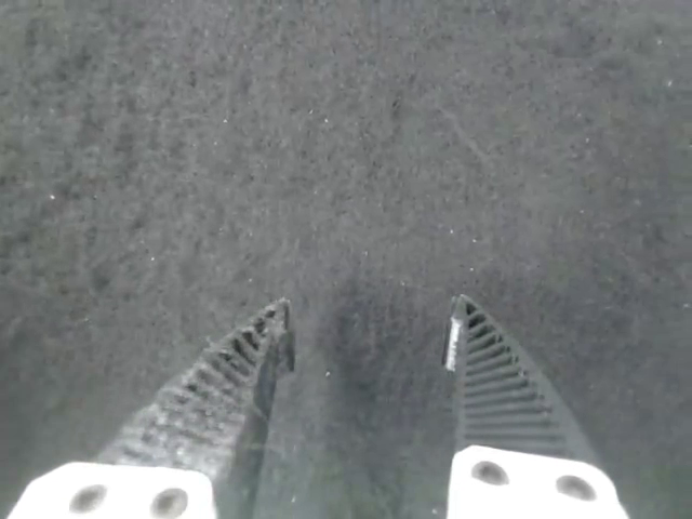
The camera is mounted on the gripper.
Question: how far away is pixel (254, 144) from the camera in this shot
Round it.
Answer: 0.15 m

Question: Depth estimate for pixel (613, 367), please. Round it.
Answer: 0.14 m

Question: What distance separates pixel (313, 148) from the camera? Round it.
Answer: 0.15 m

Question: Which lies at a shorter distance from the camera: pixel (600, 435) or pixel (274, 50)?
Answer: pixel (600, 435)

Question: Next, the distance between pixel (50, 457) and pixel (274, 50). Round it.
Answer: 0.14 m

